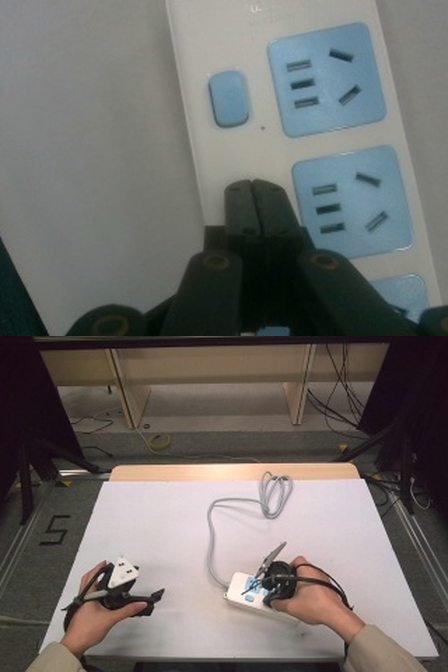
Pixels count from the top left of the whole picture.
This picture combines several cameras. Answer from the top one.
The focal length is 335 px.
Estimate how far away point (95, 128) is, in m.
0.144
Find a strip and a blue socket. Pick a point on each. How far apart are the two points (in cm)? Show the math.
Strip: pixel (204, 154), depth ≈ 11.2 cm
Blue socket: pixel (347, 198), depth ≈ 10.7 cm
Gap across the image ≈ 4.8 cm
Depth gap = 11.2 - 10.7 = 0.5 cm
Total distance = sqrt(gap across the image^2 + depth gap^2) = sqrt(4.8^2 + 0.5^2) = 4.8 cm
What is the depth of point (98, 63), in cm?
14.5
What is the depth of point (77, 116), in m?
0.145
